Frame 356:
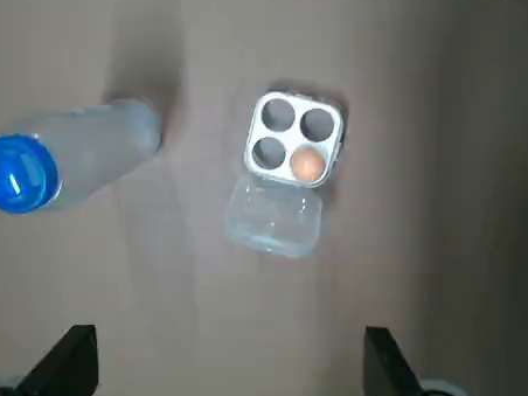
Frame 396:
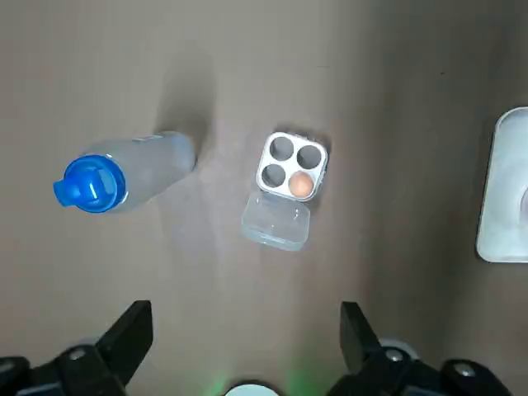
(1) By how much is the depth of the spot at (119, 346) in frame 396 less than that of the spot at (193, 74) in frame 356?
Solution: 445 mm
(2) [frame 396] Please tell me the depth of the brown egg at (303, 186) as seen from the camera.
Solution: 514 mm
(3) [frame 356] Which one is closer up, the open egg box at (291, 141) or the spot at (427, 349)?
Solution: the open egg box at (291, 141)
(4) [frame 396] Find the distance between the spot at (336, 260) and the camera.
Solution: 599 mm
